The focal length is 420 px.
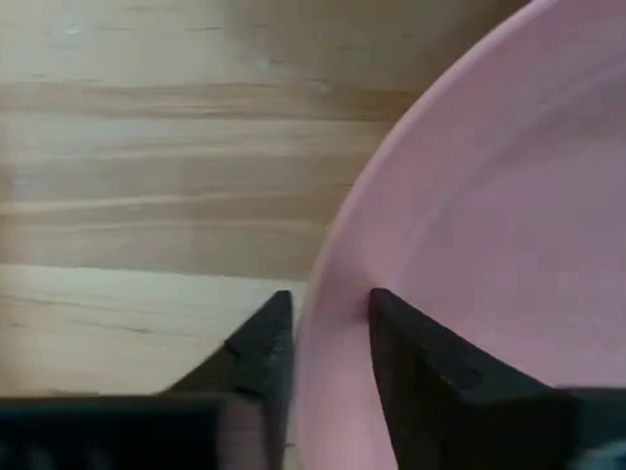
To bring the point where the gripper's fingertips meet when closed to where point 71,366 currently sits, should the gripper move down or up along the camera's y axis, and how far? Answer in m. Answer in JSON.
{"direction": "down", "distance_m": 0.024}

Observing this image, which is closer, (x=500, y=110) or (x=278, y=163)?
(x=500, y=110)

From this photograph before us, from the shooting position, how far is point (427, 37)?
98 millimetres

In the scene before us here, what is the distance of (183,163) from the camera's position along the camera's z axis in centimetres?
11.3

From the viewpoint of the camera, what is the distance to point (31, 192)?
11.9 cm

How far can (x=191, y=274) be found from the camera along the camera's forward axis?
12.1 centimetres

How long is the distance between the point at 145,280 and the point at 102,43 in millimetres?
65

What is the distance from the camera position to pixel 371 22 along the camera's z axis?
3.89 inches

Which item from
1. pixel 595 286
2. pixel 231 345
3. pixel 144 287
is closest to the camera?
pixel 231 345

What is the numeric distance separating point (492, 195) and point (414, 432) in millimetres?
52

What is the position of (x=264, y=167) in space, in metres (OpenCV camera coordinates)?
(-0.013, -0.018, 0.111)

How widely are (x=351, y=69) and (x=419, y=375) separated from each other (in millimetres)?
71

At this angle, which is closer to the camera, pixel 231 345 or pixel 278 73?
pixel 231 345

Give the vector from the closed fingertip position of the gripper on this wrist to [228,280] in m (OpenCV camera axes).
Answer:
(-0.030, -0.006, 0.011)

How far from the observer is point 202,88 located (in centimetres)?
10.7

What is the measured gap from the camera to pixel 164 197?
0.380ft

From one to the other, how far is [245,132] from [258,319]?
50mm

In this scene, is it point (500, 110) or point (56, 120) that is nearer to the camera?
point (500, 110)

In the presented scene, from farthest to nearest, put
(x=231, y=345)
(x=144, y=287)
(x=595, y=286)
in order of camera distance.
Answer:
(x=144, y=287) → (x=595, y=286) → (x=231, y=345)

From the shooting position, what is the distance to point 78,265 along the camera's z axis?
123mm

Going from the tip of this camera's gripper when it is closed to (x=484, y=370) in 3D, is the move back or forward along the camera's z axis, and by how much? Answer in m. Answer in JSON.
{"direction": "back", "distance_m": 0.044}

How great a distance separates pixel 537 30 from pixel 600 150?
30mm

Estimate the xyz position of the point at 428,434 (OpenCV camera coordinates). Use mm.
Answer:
(19, 33, 71)

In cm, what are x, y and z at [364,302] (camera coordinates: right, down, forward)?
(1.2, 1.6, 9.9)

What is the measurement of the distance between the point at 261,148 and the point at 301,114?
0.044ft

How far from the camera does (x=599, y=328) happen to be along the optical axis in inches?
4.03

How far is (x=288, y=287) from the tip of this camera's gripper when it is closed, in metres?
0.016
